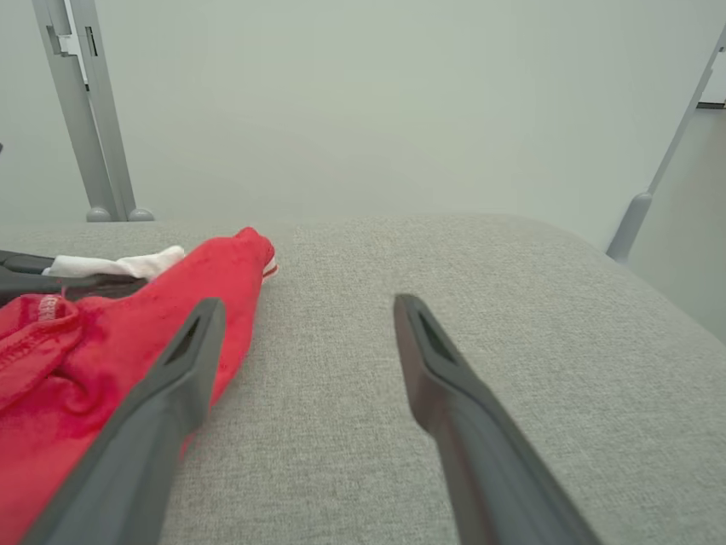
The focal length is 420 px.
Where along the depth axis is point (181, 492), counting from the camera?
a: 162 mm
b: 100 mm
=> a
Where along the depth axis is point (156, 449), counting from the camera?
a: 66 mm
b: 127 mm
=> a
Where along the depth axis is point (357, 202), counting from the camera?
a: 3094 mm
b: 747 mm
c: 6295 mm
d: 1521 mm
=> b
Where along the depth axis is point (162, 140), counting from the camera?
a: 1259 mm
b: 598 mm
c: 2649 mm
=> b
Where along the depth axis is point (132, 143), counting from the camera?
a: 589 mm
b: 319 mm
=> a
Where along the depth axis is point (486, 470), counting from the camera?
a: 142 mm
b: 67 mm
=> b
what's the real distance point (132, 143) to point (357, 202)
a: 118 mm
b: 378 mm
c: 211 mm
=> b
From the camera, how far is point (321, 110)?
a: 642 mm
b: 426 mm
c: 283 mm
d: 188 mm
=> a
